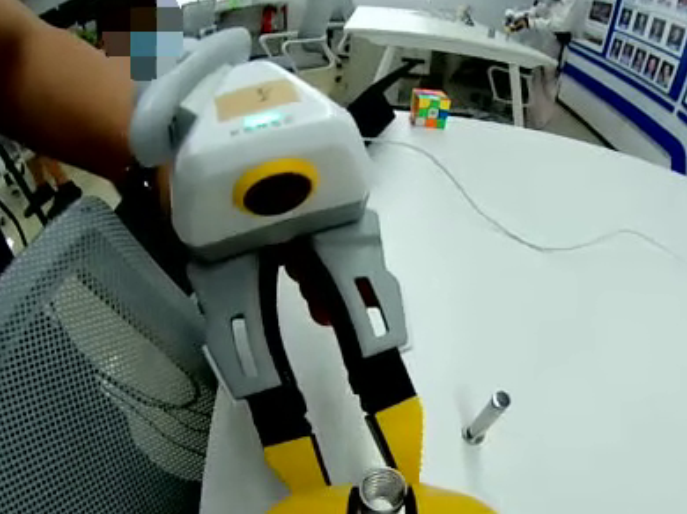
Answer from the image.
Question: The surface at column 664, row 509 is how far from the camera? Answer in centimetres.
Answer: 15.4 centimetres

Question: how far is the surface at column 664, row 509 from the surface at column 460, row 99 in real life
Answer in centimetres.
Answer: 265.5 centimetres

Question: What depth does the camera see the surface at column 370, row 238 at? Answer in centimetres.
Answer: 15.9 centimetres

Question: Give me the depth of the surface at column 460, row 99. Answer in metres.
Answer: 2.383 metres

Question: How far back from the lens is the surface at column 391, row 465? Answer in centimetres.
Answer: 13.4 centimetres

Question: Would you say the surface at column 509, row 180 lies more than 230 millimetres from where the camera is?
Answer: Yes

